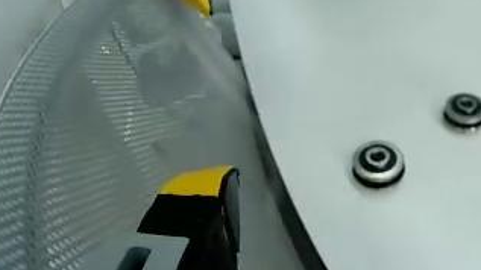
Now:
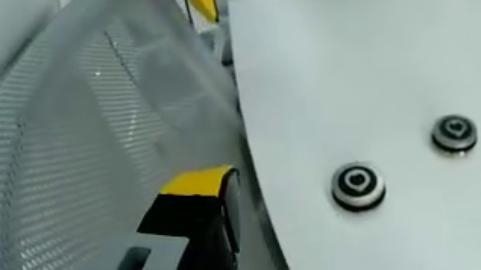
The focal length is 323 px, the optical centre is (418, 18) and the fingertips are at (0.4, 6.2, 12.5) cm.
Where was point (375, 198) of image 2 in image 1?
[395, 175]
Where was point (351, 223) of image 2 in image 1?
[372, 200]
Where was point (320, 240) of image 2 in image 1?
[343, 216]
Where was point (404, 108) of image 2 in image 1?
[414, 90]
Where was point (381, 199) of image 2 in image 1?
[401, 175]
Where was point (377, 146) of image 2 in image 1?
[391, 125]
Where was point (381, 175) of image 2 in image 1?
[400, 152]
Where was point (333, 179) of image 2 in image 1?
[353, 157]
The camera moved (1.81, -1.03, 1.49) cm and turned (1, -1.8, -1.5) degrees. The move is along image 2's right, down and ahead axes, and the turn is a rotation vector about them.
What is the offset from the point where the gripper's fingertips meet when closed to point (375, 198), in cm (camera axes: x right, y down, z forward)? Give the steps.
In image 1: (395, 175)
Lens distortion: too large to triangulate
Depth by eye ~ 21.2 cm
Right of the camera ~ -3.3 cm
Down from the camera ~ 13.5 cm
Offset = (right, down, depth) - fingertips = (-3.3, 13.5, 21.2) - (0.4, 6.2, 12.5) = (-3.7, 7.3, 8.7) cm
Between the fingers? no
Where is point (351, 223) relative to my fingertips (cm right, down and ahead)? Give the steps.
In image 1: (372, 200)
Lens distortion: too large to triangulate
Depth by eye ~ 20.4 cm
Right of the camera ~ -5.1 cm
Down from the camera ~ 15.5 cm
Offset = (right, down, depth) - fingertips = (-5.1, 15.5, 20.4) - (0.4, 6.2, 12.5) = (-5.5, 9.3, 7.9) cm
Between the fingers? no
